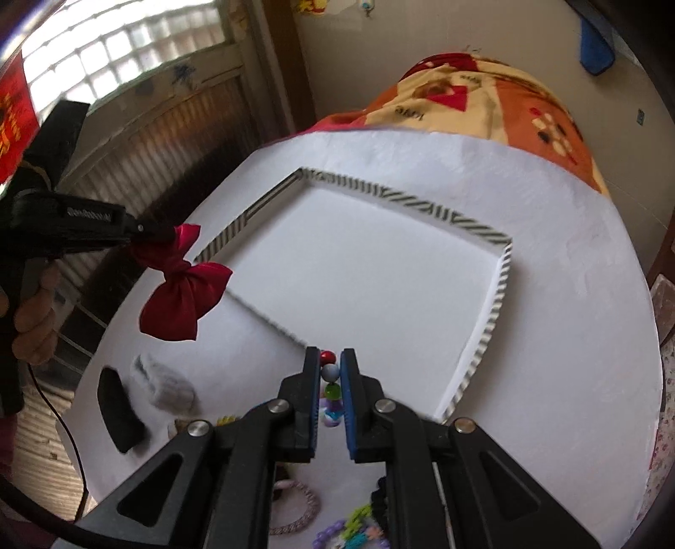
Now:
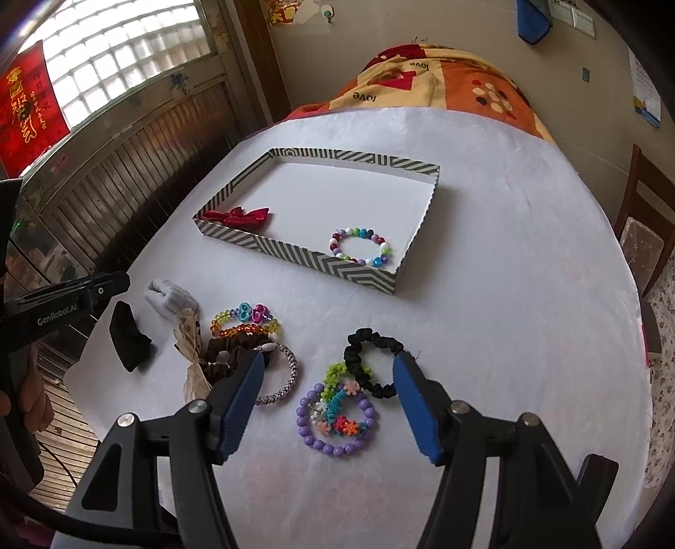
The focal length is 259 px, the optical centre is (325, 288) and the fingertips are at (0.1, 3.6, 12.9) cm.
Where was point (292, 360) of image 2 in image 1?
[311, 498]
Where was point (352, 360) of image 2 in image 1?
[382, 511]
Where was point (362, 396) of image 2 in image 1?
[383, 538]
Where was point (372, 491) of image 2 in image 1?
out of view
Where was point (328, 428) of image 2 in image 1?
out of view
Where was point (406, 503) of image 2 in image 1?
out of view
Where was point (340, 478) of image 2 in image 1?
out of view
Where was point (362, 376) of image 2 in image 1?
[386, 523]
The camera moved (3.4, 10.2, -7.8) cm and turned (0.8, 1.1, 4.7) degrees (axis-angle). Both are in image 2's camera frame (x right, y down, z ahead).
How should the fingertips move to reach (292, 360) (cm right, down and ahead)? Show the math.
Match in image 1: (311, 498)
Lens distortion: too large to triangulate
Depth ≈ 23.1 cm
Right of the camera ≈ -3.1 cm
Down from the camera ≈ 6.6 cm
Offset = (right, down, depth) - fingertips = (-3.1, 6.6, 23.1) - (0.1, 3.6, 12.9) = (-3.2, 3.0, 10.2) cm
Between the fingers? no
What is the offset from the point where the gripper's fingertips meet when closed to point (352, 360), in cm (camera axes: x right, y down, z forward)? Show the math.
Match in image 1: (382, 511)
Lens distortion: too large to triangulate
Depth ≈ 21.5 cm
Right of the camera = (x - centre x) * depth / focal length = (352 - 325) * 21.5 / 259 = 2.2 cm
Down from the camera = (y - centre y) * depth / focal length = (360 - 288) * 21.5 / 259 = 6.0 cm
Offset = (right, down, depth) - fingertips = (2.2, 6.0, 21.5) - (0.1, 3.6, 12.9) = (2.1, 2.4, 8.6) cm
Between the fingers? no
